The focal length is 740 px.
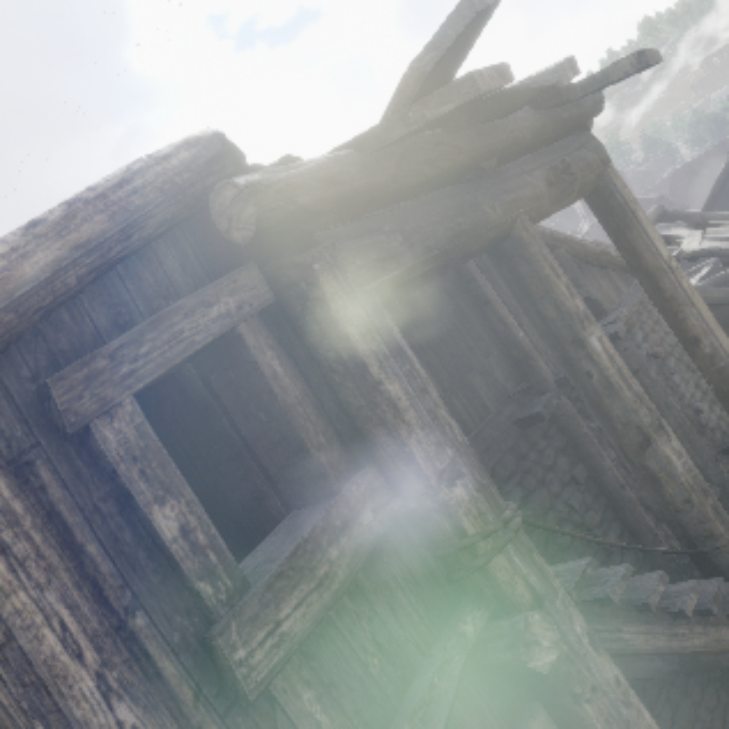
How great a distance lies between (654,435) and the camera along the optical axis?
5.71 meters

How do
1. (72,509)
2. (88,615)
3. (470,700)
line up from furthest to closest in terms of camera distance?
(470,700), (72,509), (88,615)

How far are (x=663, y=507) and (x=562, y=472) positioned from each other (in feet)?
9.11

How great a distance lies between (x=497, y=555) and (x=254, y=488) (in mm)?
1949

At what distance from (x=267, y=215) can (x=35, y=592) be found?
1.98 m

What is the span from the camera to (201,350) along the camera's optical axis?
3.70 m

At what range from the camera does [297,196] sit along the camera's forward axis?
379 cm

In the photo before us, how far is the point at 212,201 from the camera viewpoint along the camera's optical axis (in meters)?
3.70

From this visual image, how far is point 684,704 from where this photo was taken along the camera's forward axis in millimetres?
8235

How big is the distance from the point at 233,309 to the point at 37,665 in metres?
1.79

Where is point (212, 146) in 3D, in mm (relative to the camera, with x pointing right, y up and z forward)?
(-818, 1177, 4043)

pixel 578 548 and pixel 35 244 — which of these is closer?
pixel 35 244

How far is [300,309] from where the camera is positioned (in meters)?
3.99

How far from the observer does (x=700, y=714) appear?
8326 mm

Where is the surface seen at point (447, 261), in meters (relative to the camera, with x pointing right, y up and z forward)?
(0.55, 0.68, 4.87)

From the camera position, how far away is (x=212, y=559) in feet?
10.2

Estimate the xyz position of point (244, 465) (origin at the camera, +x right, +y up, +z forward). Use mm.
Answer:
(-846, -724, 5228)

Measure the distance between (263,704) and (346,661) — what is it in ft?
1.61

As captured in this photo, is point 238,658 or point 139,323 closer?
point 238,658

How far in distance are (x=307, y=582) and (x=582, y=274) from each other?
8.61 metres

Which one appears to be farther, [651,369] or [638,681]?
[651,369]

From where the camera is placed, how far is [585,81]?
21.0 ft

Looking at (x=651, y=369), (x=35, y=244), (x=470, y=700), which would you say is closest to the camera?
(x=35, y=244)
